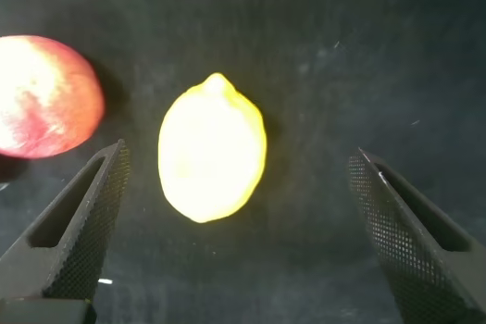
1. Please tell me the depth of the lemon located at [212, 147] as seen from the camera. I need it in centimeters.
15.3 cm
2. Width across the lemon located at [212, 147], please. I need it in centimeters.
7.1 cm
